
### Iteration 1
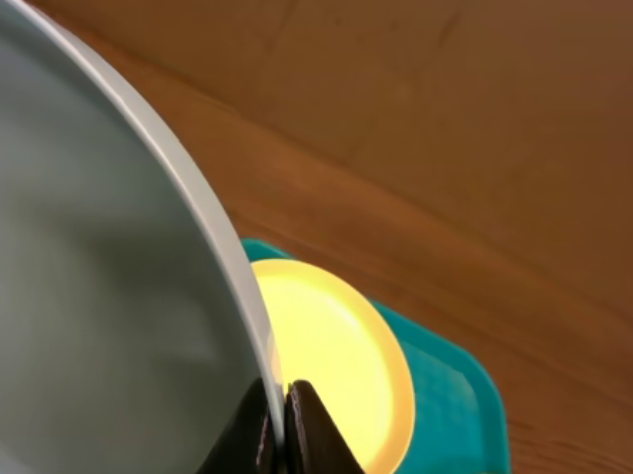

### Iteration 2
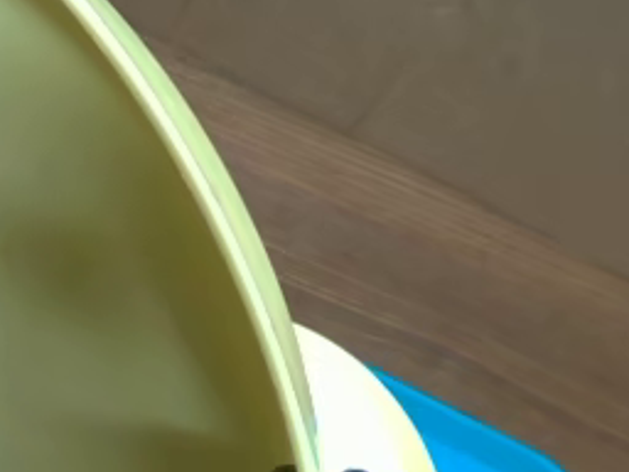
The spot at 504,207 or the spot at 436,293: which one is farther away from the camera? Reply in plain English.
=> The spot at 504,207 sits farther back.
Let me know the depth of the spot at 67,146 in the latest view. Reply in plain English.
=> Roughly 0.10 meters.
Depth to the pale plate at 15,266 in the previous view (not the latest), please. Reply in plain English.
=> It's roughly 0.11 meters from the lens.
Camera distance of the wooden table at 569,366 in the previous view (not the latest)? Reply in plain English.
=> Approximately 0.56 meters.
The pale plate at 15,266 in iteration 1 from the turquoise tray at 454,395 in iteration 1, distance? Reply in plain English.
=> It's about 0.40 meters.
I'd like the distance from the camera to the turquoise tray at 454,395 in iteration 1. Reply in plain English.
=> It's about 0.43 meters away.
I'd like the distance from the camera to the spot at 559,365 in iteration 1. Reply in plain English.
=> That's 0.55 meters.
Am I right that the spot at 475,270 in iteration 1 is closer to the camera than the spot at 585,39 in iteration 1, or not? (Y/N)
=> N
